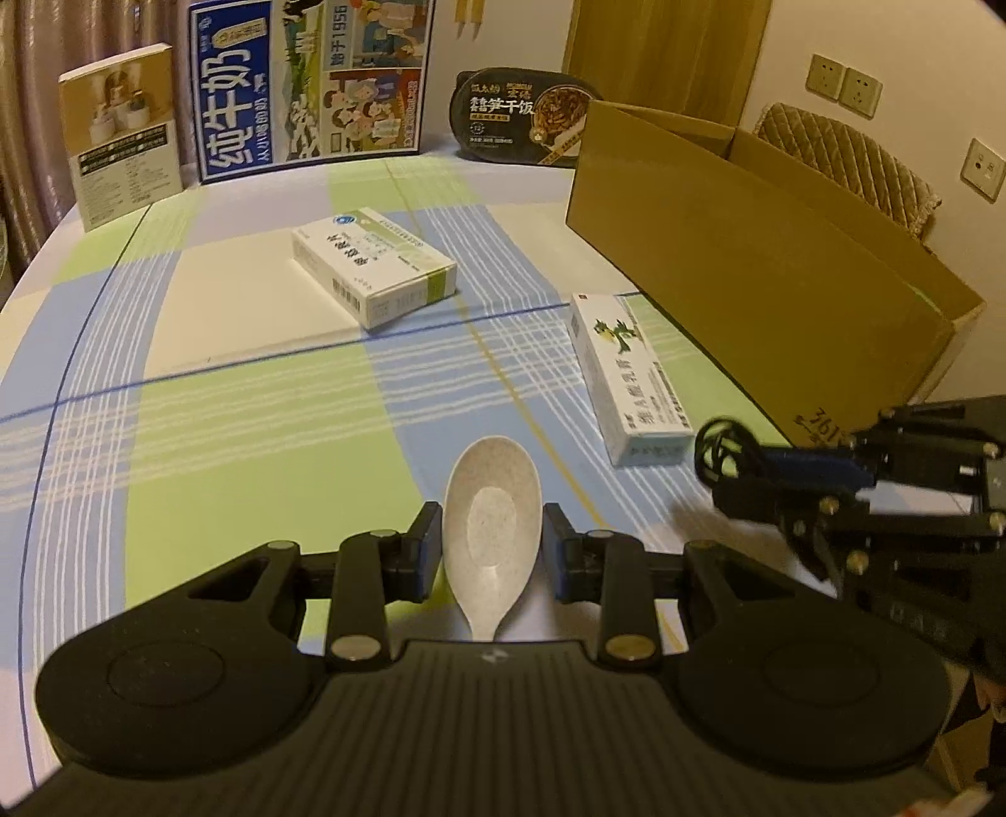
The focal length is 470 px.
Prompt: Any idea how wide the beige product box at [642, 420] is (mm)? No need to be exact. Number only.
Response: 44

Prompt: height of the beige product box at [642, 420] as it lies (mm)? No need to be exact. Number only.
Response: 28

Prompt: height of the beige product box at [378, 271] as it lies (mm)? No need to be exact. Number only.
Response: 25

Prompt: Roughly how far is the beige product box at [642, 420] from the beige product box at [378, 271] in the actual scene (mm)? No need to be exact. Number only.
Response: 186

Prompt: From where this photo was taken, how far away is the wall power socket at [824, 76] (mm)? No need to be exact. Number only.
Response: 601

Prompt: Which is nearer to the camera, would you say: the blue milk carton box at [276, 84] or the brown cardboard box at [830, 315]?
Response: brown cardboard box

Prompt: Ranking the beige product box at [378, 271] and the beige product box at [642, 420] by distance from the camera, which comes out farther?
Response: beige product box at [378, 271]

